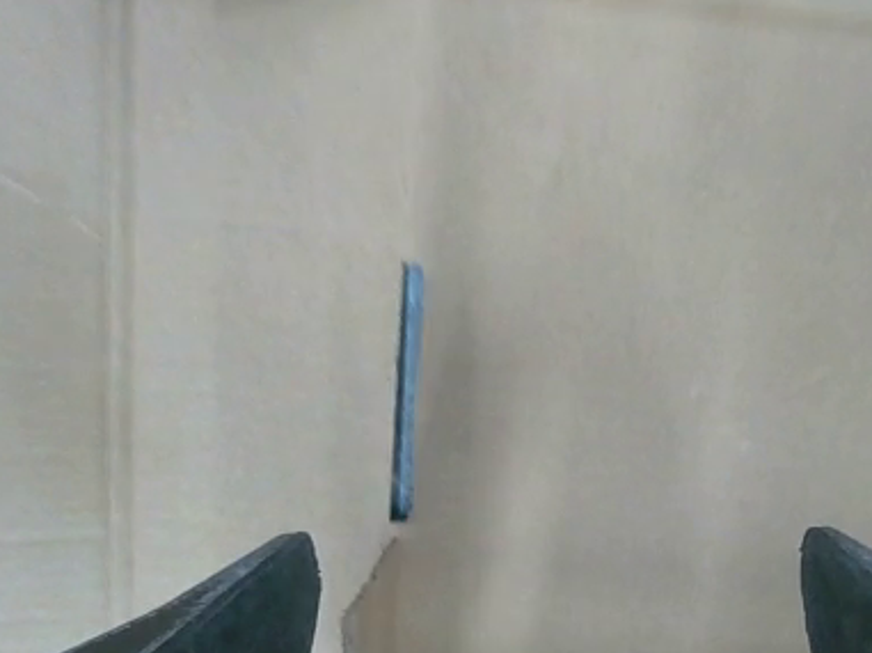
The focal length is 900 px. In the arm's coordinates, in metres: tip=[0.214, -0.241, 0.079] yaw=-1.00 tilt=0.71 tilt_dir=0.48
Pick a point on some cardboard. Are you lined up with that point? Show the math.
Cardboard: pixel (859, 216)
Where the gripper would land, going straight down: (530, 477)
Gap right in the picture: about 0.076 m
Gap up in the picture: about 0.061 m
Picture right, in the arm's axes = (cos(yaw), sin(yaw)) = (cos(-1.00), sin(-1.00)) = (0.540, -0.841)
Picture up, in the arm's axes = (-sin(yaw), cos(yaw)) = (0.841, 0.540)
Move = gap right * picture right + gap up * picture up = 0.076 * (0.540, -0.841) + 0.061 * (0.841, 0.540) = (0.092, -0.031) m
Target = tip + move = (0.214, -0.241) + (0.092, -0.031) = (0.306, -0.272) m
Length of the move = sqrt(0.092^2 + (-0.031)^2) = 0.097 m
Lined up (within 0.02 m)? 0.097 >= 0.02, so no
